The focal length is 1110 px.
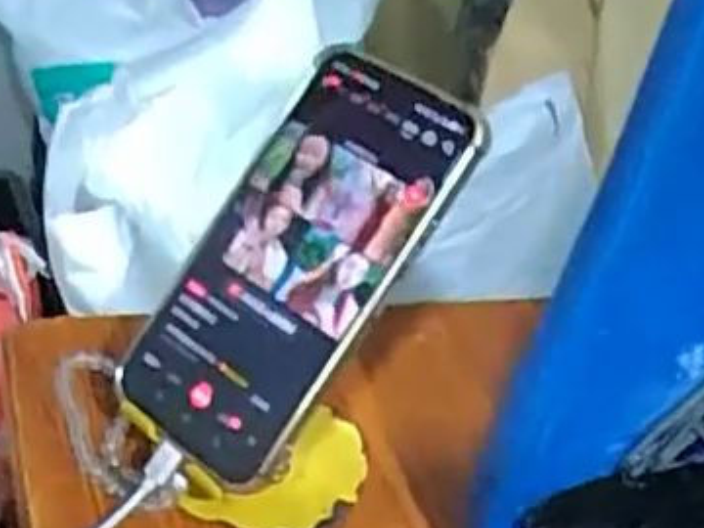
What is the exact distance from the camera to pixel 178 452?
1.409ft

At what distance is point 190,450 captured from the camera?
1.395ft

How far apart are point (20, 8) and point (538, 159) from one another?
0.57 m

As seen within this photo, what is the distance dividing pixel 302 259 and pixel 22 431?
15.2 cm

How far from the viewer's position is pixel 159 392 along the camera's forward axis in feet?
1.44

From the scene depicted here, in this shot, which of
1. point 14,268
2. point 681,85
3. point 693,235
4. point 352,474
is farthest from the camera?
point 14,268

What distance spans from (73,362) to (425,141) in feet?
0.63

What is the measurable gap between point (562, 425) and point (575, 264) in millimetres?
74

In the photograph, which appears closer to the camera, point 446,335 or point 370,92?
point 370,92

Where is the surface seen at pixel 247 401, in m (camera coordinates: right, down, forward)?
(-0.040, 0.052, 0.420)

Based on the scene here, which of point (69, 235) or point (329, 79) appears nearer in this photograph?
point (329, 79)

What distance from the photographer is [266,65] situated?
899 mm

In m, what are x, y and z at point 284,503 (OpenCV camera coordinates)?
(-0.028, 0.099, 0.459)

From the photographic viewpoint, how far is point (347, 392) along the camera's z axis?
517 millimetres

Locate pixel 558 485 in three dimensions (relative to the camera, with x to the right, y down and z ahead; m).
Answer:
(0.079, 0.085, 0.435)

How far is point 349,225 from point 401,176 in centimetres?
2.7

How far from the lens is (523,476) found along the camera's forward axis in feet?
1.40

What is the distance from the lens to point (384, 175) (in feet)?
1.41

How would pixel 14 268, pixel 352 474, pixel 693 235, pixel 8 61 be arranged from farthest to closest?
1. pixel 8 61
2. pixel 14 268
3. pixel 352 474
4. pixel 693 235

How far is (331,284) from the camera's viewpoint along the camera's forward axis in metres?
0.42

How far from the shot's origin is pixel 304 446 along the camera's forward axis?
18.90 inches

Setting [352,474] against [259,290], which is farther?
[352,474]

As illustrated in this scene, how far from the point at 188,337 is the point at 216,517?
0.07 metres
